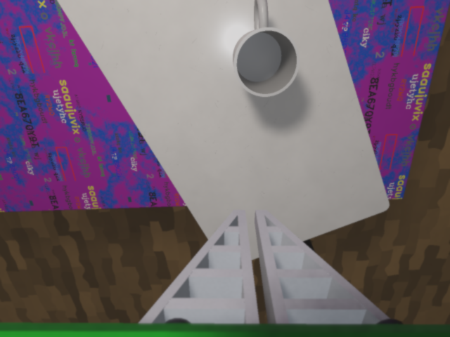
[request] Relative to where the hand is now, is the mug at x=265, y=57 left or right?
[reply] right
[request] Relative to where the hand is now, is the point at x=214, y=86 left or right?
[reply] left
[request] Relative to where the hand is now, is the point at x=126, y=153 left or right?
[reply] left
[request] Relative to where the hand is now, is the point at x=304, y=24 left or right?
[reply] right
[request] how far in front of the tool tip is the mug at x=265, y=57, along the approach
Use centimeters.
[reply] 32.6
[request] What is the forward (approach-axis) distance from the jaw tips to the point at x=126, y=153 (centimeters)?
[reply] 32.6
